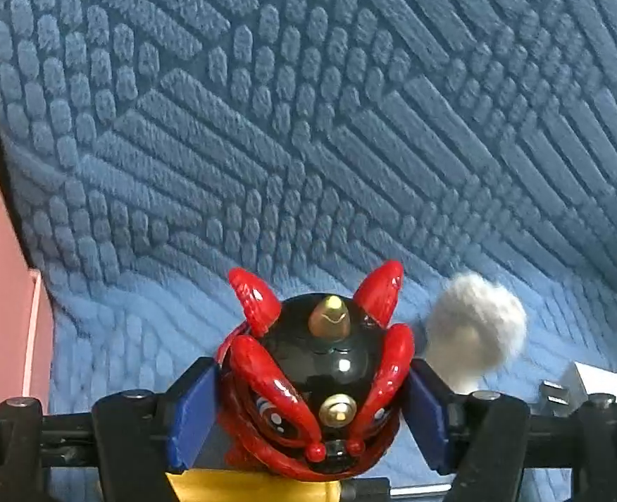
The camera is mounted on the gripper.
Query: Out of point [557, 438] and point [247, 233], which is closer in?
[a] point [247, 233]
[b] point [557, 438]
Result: b
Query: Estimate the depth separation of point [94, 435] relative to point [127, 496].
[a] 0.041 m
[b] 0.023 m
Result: b
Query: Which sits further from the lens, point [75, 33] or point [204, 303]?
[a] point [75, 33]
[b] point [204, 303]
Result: b
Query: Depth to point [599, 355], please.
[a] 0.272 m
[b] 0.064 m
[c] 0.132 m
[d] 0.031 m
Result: a
